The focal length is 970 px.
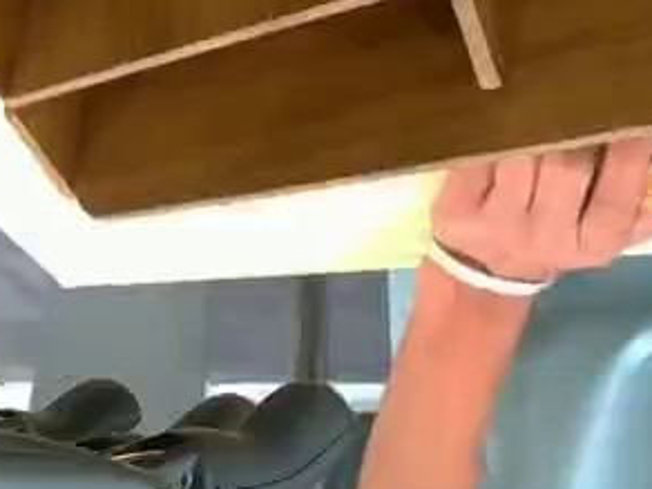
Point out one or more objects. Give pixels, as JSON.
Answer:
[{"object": "box", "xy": [219, 5]}]

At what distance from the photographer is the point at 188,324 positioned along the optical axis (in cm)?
115.2

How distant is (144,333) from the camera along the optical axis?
3.724 feet

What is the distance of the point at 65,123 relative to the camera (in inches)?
9.04

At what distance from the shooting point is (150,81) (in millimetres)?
233

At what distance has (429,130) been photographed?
0.655 feet

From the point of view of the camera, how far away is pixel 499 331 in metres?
0.513
